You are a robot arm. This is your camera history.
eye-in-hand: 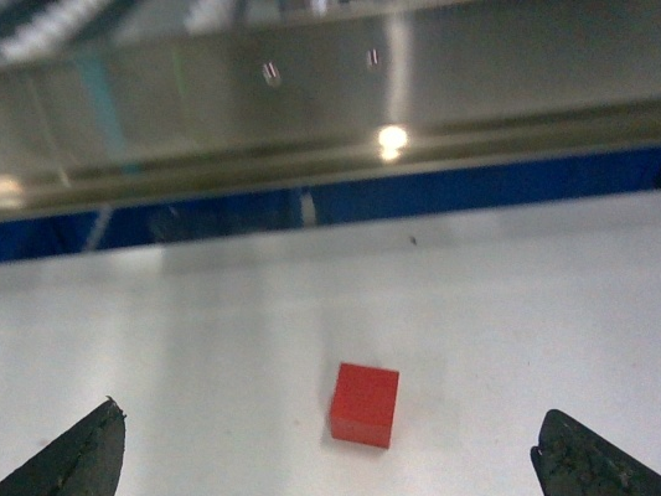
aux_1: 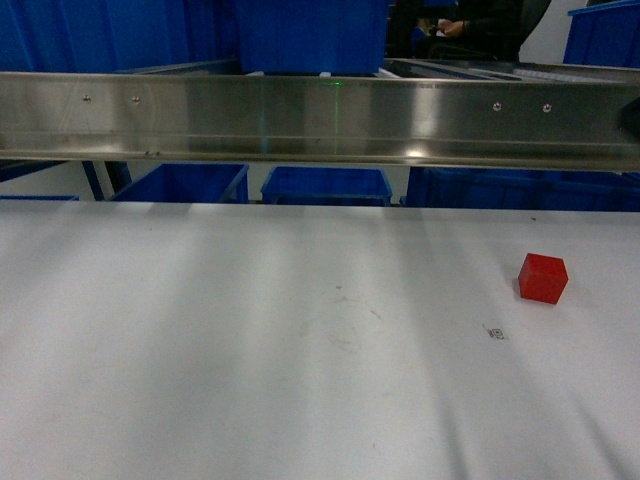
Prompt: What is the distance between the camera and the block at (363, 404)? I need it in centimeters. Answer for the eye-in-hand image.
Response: 28.2

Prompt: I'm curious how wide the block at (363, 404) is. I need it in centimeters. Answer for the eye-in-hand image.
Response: 3.5

